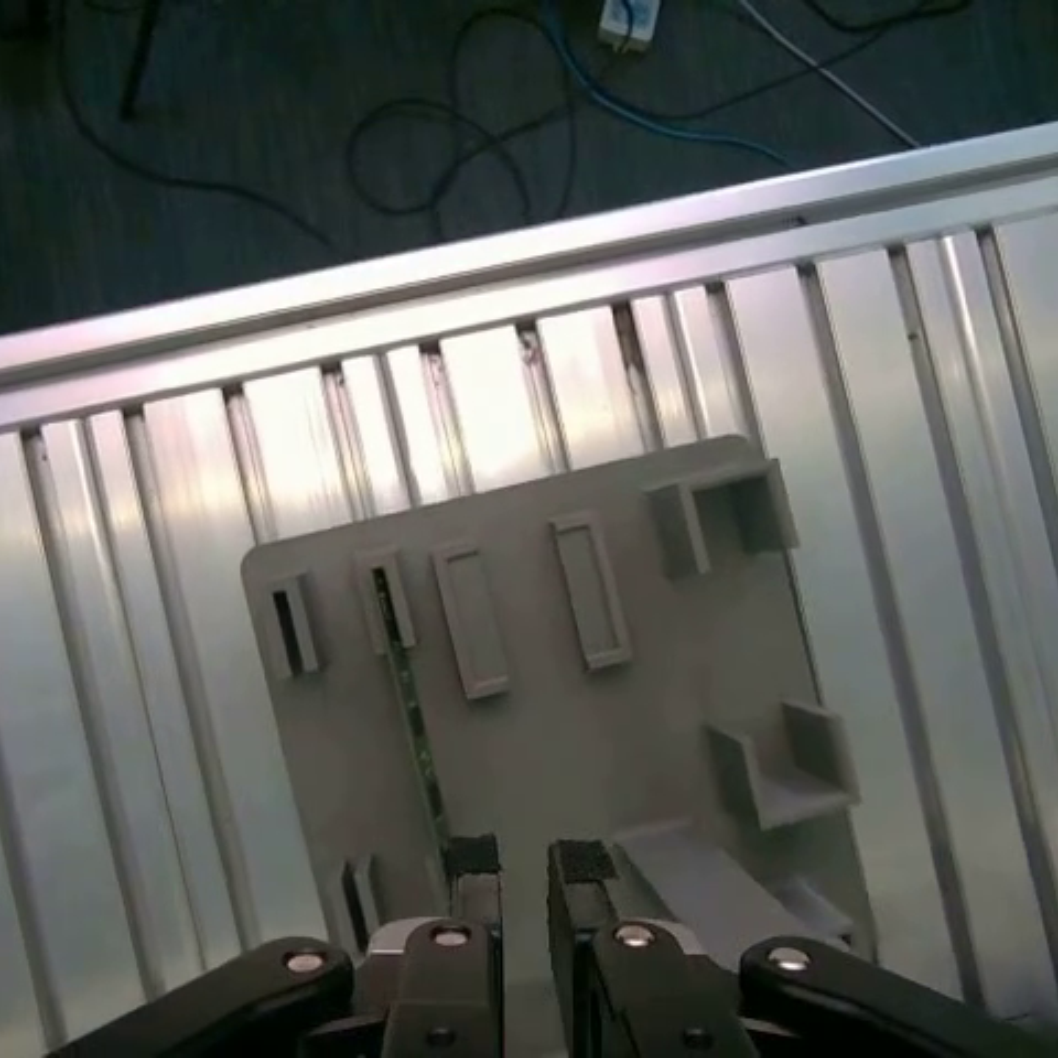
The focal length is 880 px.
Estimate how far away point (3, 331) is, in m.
1.140
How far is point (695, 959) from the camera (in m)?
0.109
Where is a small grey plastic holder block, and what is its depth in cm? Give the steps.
Pixel: (812, 783)
Opposite edges: (717, 781), (847, 747)
Apparent span = sqrt((847 - 717)^2 + (781 - 747)^2) = 134 px
Actual span ≈ 4.9 cm
Depth = focal length * actual span / apparent span = 880 * 4.9 / 134 = 32.2 cm
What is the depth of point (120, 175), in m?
1.158
